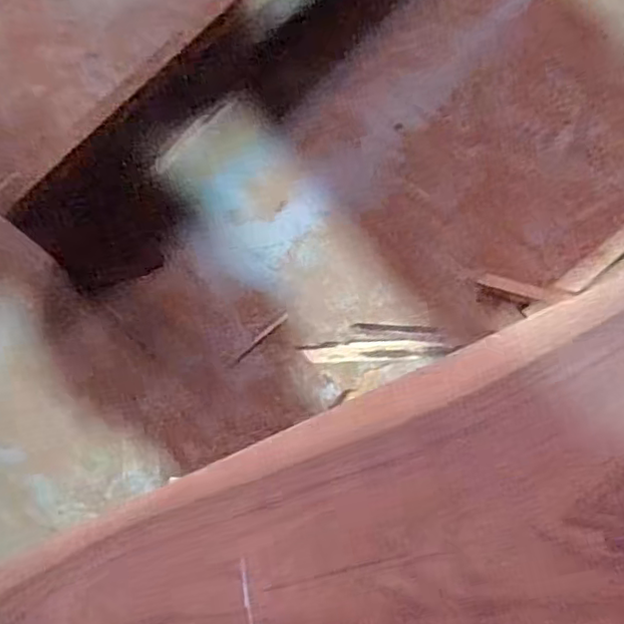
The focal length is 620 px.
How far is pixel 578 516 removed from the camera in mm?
362

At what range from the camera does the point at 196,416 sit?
1377mm

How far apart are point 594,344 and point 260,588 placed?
1.020 ft

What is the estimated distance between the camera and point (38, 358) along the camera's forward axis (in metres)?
1.46

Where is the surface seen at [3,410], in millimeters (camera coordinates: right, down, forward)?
(-672, 229, 1443)

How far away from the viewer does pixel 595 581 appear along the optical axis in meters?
0.34

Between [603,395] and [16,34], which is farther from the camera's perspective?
[16,34]

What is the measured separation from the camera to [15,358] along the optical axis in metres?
1.45

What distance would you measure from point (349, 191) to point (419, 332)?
1.296ft

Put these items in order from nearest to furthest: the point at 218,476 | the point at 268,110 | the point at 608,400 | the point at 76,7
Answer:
1. the point at 608,400
2. the point at 218,476
3. the point at 268,110
4. the point at 76,7

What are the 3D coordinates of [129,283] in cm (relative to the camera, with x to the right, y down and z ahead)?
(-41.3, -5.5, 152.5)

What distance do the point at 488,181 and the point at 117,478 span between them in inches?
42.54

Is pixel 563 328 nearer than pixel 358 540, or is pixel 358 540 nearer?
pixel 563 328

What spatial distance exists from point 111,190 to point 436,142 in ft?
2.54

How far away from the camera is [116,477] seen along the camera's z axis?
1.33 meters

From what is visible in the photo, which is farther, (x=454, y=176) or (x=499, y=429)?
(x=454, y=176)

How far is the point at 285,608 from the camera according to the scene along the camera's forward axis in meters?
0.46

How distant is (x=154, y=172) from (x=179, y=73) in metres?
0.22

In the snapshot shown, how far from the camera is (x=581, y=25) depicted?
159.8cm

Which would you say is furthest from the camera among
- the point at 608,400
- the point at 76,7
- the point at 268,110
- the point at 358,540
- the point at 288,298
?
the point at 76,7

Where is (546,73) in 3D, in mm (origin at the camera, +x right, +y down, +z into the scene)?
(595, -587, 1594)

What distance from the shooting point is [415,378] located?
0.45m

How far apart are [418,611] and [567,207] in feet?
4.10
